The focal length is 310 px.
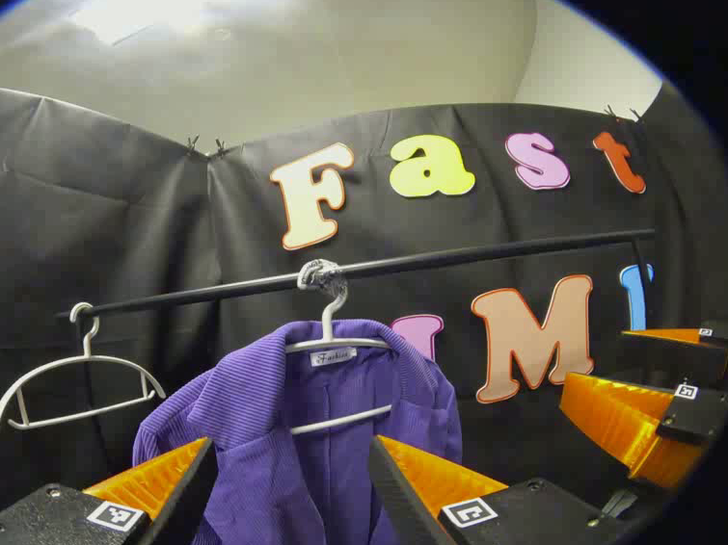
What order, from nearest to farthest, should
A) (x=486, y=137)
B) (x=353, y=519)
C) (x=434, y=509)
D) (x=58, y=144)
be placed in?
1. (x=434, y=509)
2. (x=353, y=519)
3. (x=58, y=144)
4. (x=486, y=137)

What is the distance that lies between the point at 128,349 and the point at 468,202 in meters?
0.881

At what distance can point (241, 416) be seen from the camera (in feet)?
0.632

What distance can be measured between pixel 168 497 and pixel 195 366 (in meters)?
0.729

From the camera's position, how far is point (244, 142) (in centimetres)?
93.7

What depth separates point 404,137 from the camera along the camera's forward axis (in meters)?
0.820

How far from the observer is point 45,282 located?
1.080 ft

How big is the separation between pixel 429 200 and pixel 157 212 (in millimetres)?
707

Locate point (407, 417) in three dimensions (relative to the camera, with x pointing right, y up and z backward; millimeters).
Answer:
(51, -162, -278)

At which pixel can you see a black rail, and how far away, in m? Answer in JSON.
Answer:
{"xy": [369, 266], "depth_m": 0.308}

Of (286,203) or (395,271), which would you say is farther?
(286,203)

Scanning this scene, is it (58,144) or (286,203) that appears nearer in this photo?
(58,144)

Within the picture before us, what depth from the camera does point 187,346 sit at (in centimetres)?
65.0

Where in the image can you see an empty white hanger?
(75,392)

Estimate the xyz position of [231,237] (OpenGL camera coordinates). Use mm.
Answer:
(-385, 125, -848)

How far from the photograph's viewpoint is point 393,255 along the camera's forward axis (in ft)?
2.459

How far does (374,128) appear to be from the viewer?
84.5 centimetres

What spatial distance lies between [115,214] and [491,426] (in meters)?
1.055

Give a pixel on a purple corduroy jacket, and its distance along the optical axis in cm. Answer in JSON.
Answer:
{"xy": [292, 459], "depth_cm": 19.9}

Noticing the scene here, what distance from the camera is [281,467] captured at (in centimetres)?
18.6
